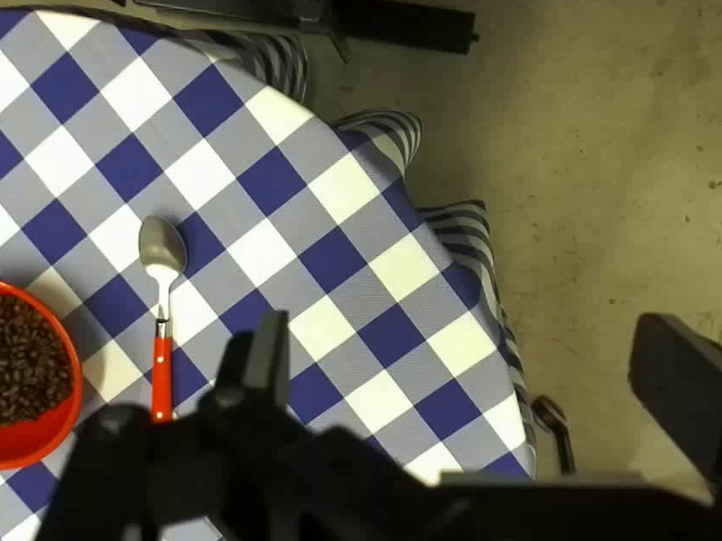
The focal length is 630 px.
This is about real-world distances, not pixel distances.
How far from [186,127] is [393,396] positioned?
0.283 m

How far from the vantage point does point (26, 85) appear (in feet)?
1.622

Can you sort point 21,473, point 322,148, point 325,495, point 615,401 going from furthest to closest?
point 615,401
point 21,473
point 322,148
point 325,495

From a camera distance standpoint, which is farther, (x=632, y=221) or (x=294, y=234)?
(x=632, y=221)

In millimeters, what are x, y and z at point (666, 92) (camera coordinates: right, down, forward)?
(556, -326, 1162)

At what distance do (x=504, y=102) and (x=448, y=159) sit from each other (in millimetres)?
145

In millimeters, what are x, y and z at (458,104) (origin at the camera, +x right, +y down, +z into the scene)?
(183, -313, 1189)

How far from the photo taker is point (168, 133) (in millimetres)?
498

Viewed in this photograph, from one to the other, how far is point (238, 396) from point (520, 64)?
1.171 metres

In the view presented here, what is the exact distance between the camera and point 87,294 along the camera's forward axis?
529mm

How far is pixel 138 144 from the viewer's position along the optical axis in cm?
50.1

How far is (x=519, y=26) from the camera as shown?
3.779 ft

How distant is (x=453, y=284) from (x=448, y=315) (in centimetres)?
2.7

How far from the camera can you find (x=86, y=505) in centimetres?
8.6

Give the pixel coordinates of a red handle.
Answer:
(163, 371)

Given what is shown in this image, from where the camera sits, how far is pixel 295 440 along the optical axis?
0.099 m

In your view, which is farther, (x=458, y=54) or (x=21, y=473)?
(x=458, y=54)

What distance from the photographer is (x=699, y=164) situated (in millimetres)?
1186
